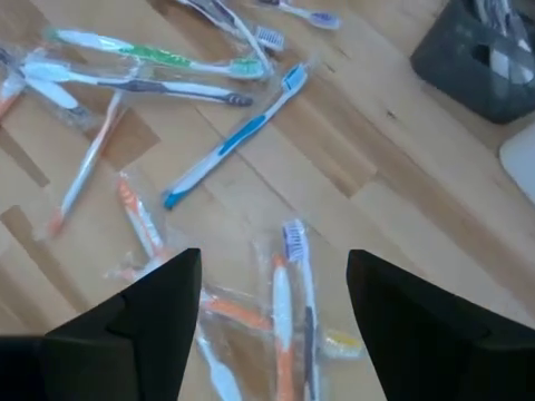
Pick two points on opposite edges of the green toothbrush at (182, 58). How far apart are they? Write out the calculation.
True size ≈ 19.8 cm
Edges: (46, 36), (264, 72)
Size in pixels = √((264 − 46)² + (72 − 36)²) = 221 px
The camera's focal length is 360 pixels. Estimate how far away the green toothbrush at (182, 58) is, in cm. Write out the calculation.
Distance = focal length × true size ÷ size in pixels = 360 × 19.8 ÷ 221 = 32.3 cm
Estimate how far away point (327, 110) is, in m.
0.34
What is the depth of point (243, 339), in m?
0.26
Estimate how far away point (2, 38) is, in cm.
31.6
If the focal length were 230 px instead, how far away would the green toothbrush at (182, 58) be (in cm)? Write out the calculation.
Distance = focal length × true size ÷ size in pixels = 230 × 19.8 ÷ 221 = 20.6 cm
